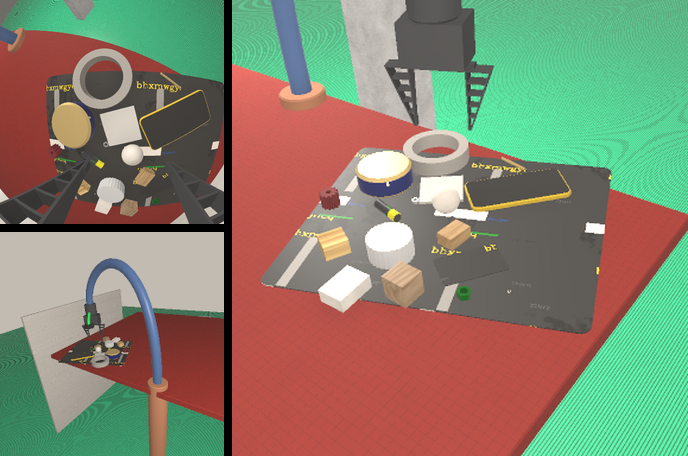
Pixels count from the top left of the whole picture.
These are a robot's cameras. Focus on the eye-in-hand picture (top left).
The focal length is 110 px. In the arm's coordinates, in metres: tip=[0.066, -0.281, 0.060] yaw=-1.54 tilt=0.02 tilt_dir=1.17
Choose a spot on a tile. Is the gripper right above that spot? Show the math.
Tile: at (121, 126)
Where the gripper would land: (129, 132)
Error right in the picture ≈ -0.015 m
Error up in the picture ≈ 0.010 m
Picture right, in the arm's axes = (cos(yaw), sin(yaw)) = (cos(-1.54), sin(-1.54)) = (0.031, -1.000)
Picture up, in the arm's axes = (-sin(yaw), cos(yaw)) = (1.000, 0.031)
Move = error right × picture right + error up × picture up = -0.015 × (0.031, -1.000) + 0.010 × (1.000, 0.031) = (0.010, 0.015) m
Goal = tip + move = (0.066, -0.281) + (0.010, 0.015) = (0.076, -0.266) m
Length of the move = √(0.010² + 0.015²) = 0.018 m
Lined up (within 0.02 m)? 0.018 < 0.02, so yes
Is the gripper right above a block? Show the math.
Block: at (144, 177)
Where the gripper would land: (129, 132)
Error right in the picture ≈ 0.034 m
Error up in the picture ≈ -0.094 m
Picture right, in the arm's axes = (cos(yaw), sin(yaw)) = (cos(-1.54), sin(-1.54)) = (0.031, -1.000)
Picture up, in the arm's axes = (-sin(yaw), cos(yaw)) = (1.000, 0.031)
Move = error right × picture right + error up × picture up = 0.034 × (0.031, -1.000) + (-0.094) × (1.000, 0.031) = (-0.093, -0.037) m
Goal = tip + move = (0.066, -0.281) + (-0.093, -0.037) = (-0.027, -0.318) m
Length of the move = √((-0.093)² + (-0.037)²) = 0.100 m
Lined up (within 0.02 m)? 0.100 ≥ 0.02, so no
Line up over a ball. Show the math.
Ball: at (132, 154)
Where the gripper would land: (129, 132)
Error right in the picture ≈ 0.007 m
Error up in the picture ≈ -0.030 m
Picture right, in the arm's axes = (cos(yaw), sin(yaw)) = (cos(-1.54), sin(-1.54)) = (0.031, -1.000)
Picture up, in the arm's axes = (-sin(yaw), cos(yaw)) = (1.000, 0.031)
Move = error right × picture right + error up × picture up = 0.007 × (0.031, -1.000) + (-0.030) × (1.000, 0.031) = (-0.030, -0.008) m
Goal = tip + move = (0.066, -0.281) + (-0.030, -0.008) = (0.036, -0.289) m
Length of the move = √((-0.030)² + (-0.008)²) = 0.031 m
Lined up before the move (within 0.02 m)? 0.031 ≥ 0.02, so no
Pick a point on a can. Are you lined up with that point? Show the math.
Can: at (73, 124)
Where the gripper would land: (129, 132)
Error right in the picture ≈ -0.093 m
Error up in the picture ≈ 0.018 m
Picture right, in the arm's axes = (cos(yaw), sin(yaw)) = (cos(-1.54), sin(-1.54)) = (0.031, -1.000)
Picture up, in the arm's axes = (-sin(yaw), cos(yaw)) = (1.000, 0.031)
Move = error right × picture right + error up × picture up = -0.093 × (0.031, -1.000) + 0.018 × (1.000, 0.031) = (0.015, 0.094) m
Goal = tip + move = (0.066, -0.281) + (0.015, 0.094) = (0.081, -0.187) m
Length of the move = √(0.015² + 0.094²) = 0.095 m
Lined up (within 0.02 m)? 0.095 ≥ 0.02, so no
